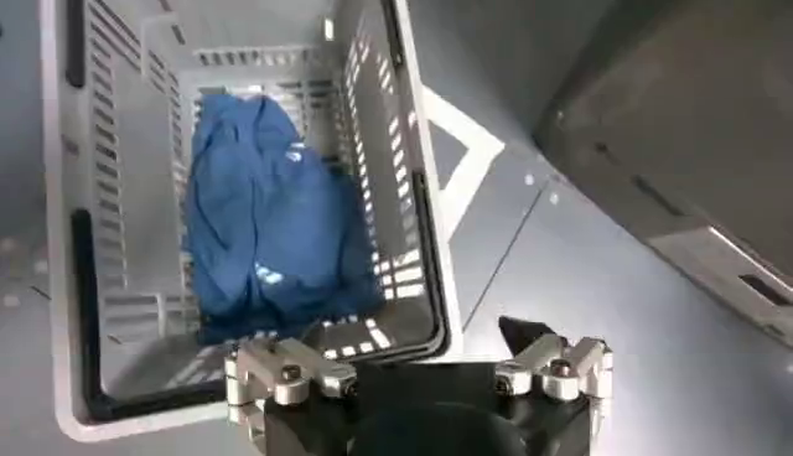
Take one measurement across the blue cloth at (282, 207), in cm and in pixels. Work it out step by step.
True size: about 21.4 cm
Edges: (188, 226), (356, 194)
Size in the image = sqrt((356 - 188)^2 + (226 - 194)^2) = 171 px
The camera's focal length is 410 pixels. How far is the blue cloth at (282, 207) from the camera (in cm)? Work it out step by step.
Depth = focal length * true size / size in the image = 410 * 21.4 / 171 = 51.3 cm
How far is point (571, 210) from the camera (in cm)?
63.0
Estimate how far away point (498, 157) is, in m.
0.630
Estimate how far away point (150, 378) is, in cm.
34.8
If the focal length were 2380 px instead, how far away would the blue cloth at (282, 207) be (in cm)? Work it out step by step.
Depth = focal length * true size / size in the image = 2380 * 21.4 / 171 = 297.8 cm
